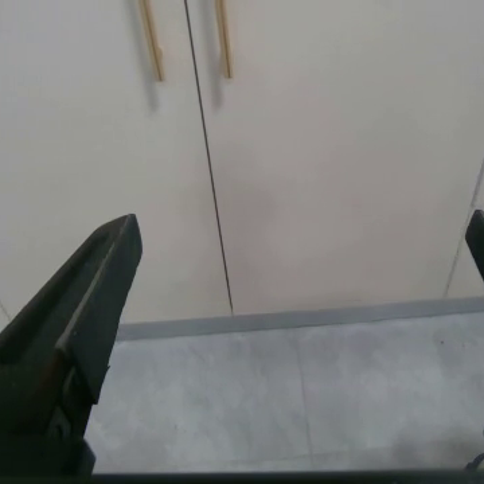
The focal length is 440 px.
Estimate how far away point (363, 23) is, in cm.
51.5
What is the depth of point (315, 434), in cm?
79.0
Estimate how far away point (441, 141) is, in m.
0.632
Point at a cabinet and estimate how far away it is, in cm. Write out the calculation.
Location: (356, 135)
Endpoints: (211, 156), (483, 156)
Apparent size = 483 - 211 = 272 px
Physical size ≈ 40.4 cm
Depth = focal length × physical size / apparent size = 440 × 40.4 / 272 = 65.4 cm
